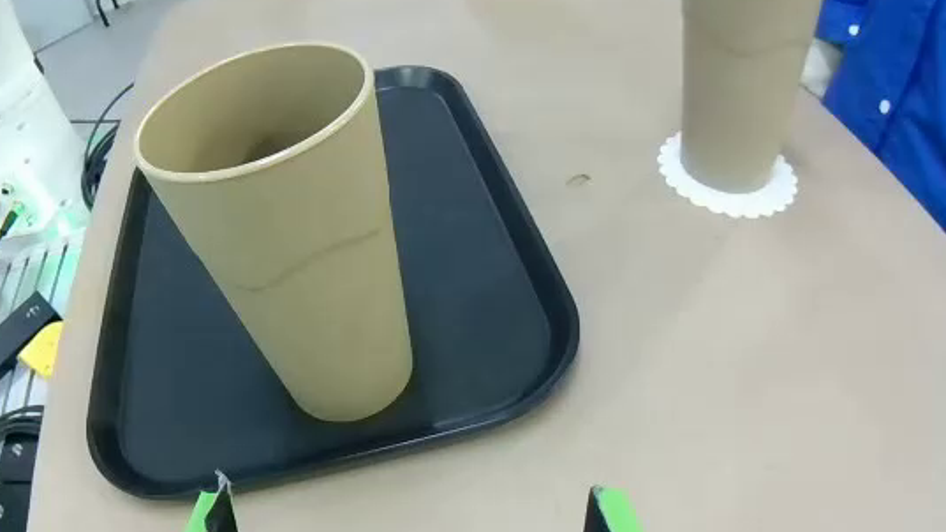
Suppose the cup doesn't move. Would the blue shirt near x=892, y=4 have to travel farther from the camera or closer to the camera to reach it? closer
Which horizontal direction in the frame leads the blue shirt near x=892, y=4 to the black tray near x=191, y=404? left
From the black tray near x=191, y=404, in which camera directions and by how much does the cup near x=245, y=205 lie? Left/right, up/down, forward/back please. right 2.5 inches, up 3.1 inches and back 5.6 inches
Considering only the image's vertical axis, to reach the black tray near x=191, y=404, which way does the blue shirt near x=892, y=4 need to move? down
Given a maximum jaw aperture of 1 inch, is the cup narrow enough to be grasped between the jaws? no
